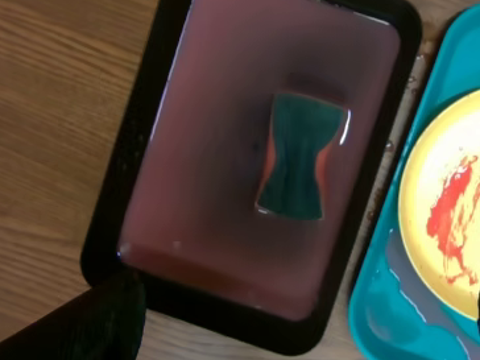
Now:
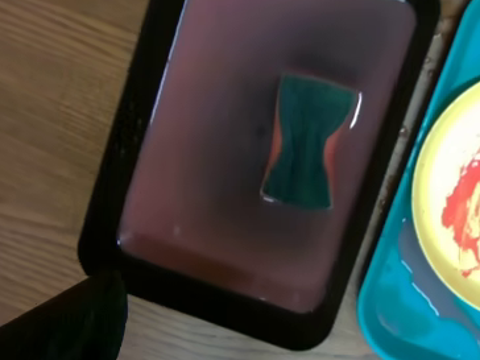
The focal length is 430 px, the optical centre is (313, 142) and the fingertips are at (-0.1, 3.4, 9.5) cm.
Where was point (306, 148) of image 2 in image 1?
[298, 162]
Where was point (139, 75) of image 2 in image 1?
[141, 94]
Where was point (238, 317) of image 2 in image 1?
[234, 324]
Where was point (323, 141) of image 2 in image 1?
[315, 156]
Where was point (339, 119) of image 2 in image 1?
[329, 135]
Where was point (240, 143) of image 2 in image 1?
[236, 158]
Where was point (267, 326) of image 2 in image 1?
[262, 333]
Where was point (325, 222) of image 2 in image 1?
[316, 232]
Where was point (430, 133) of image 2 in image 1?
[415, 148]
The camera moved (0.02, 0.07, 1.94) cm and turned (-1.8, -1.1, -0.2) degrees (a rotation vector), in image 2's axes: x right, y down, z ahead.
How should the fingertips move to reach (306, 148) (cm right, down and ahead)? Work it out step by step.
In image 1: (298, 162)
Lens distortion: small
Without the rotation = (298, 162) rotated by (1.8, 1.1, 0.2) degrees = (306, 148)
Parallax in x = 306 − 306 = 0 px, too small to triangulate
Depth ≈ 29.9 cm
Right of the camera = (x − centre x) × depth / focal length = (306 − 313) × 29.9 / 430 = -0.5 cm
Down from the camera = (y − centre y) × depth / focal length = (148 − 142) × 29.9 / 430 = 0.4 cm
From the fingertips = (right, down, depth) − fingertips = (-0.5, 0.4, 29.9) − (-0.1, 3.4, 9.5) = (-0.4, -3.0, 20.4) cm
Between the fingers? no
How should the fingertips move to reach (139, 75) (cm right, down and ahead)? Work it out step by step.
In image 1: (141, 94)
Lens distortion: small
Without the rotation = (141, 94) rotated by (1.8, 1.1, 0.2) degrees = (150, 80)
Parallax in x = 150 − 139 = 11 px
Pixels from centre = 150 − 313 = -163 px
Depth = (focal length × move right − pixels from centre × move ahead) / parallax = (430 × 0.02 − (-163) × 1.94) / 11 = (8.6 − (-316.22)) / 11 = 324.82 / 11 = 29.5 cm
Right of the camera = (x − centre x) × depth / focal length = (139 − 313) × 29.5 / 430 = -11.9 cm
Down from the camera = (y − centre y) × depth / focal length = (75 − 142) × 29.5 / 430 = -4.6 cm
From the fingertips = (right, down, depth) − fingertips = (-11.9, -4.6, 29.5) − (-0.1, 3.4, 9.5) = (-11.8, -8.0, 20.0) cm
Between the fingers? no
